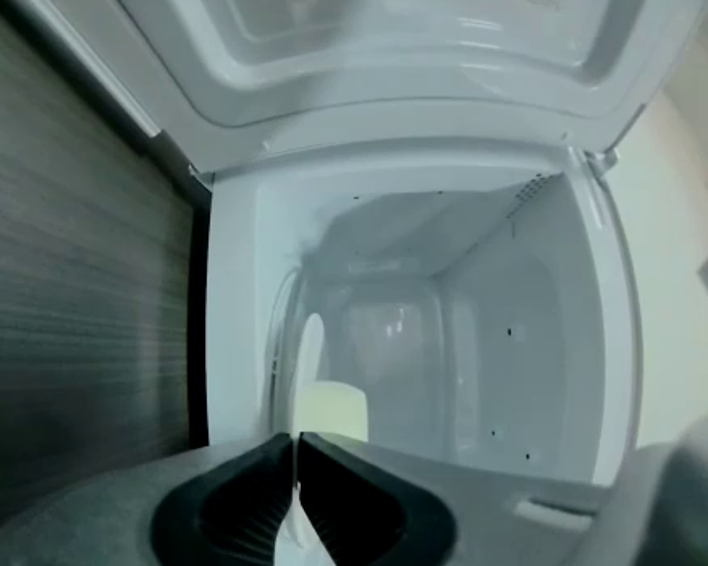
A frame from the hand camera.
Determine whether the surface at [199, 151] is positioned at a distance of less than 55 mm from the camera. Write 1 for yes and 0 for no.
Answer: 0
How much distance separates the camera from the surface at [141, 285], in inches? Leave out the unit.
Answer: 3.3
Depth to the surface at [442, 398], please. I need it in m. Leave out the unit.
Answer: 0.354
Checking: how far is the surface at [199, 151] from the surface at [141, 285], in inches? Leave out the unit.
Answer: 2.8
